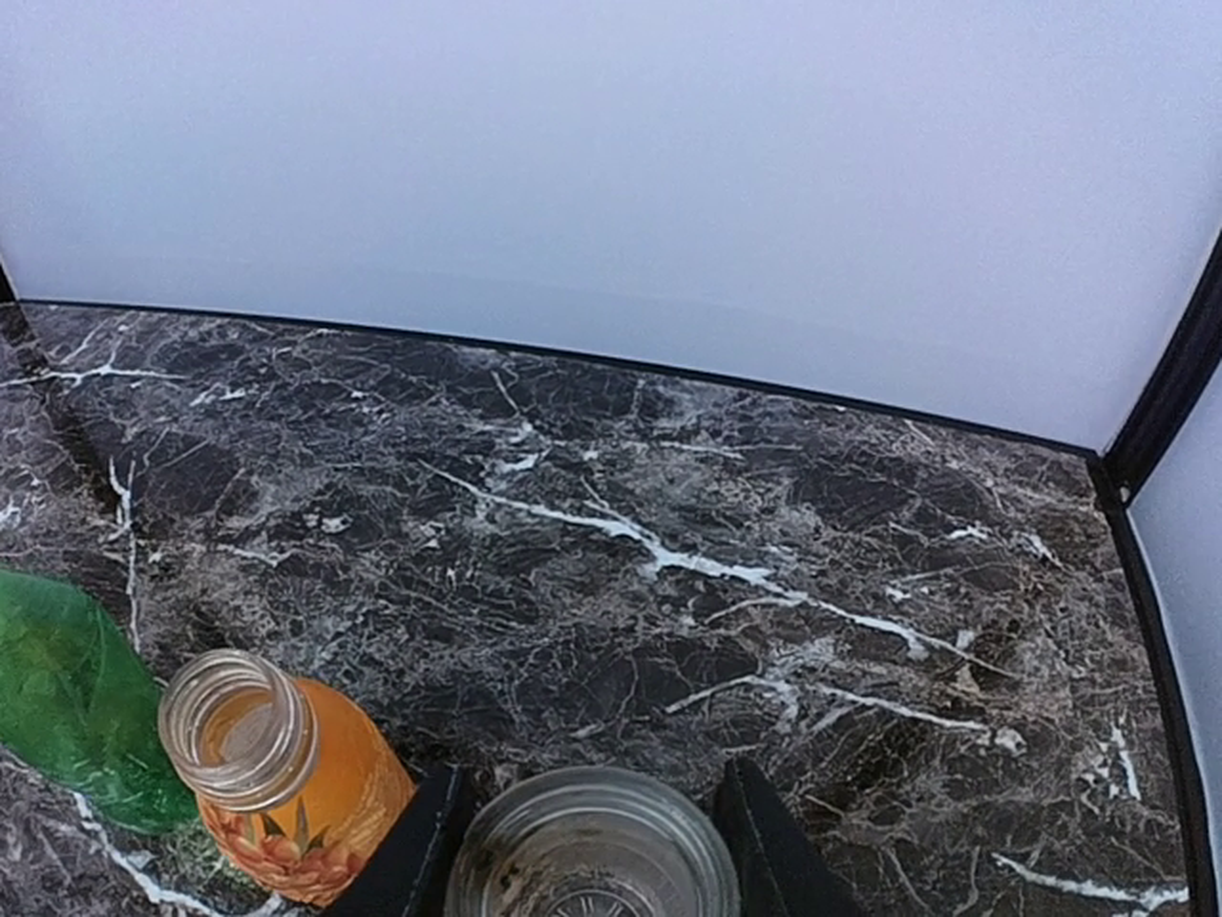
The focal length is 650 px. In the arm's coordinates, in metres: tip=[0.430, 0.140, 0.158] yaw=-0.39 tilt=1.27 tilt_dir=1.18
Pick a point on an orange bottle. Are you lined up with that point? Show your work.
Orange bottle: at (298, 784)
Where the gripper would land if it went straight down: (590, 912)
Error right in the picture ~ -0.073 m
Error up in the picture ~ 0.013 m
Picture right, in the arm's axes = (cos(yaw), sin(yaw)) = (cos(-0.39), sin(-0.39)) = (0.925, -0.380)
Picture up, in the arm's axes = (-sin(yaw), cos(yaw)) = (0.380, 0.925)
Move = error right * picture right + error up * picture up = -0.073 * (0.925, -0.380) + 0.013 * (0.380, 0.925) = (-0.063, 0.040) m
Target = tip + move = (0.430, 0.140) + (-0.063, 0.040) = (0.367, 0.180) m
Length of the move = sqrt((-0.063)**2 + 0.040**2) = 0.075 m
Lined up (within 0.02 m)? 0.075 >= 0.02, so no
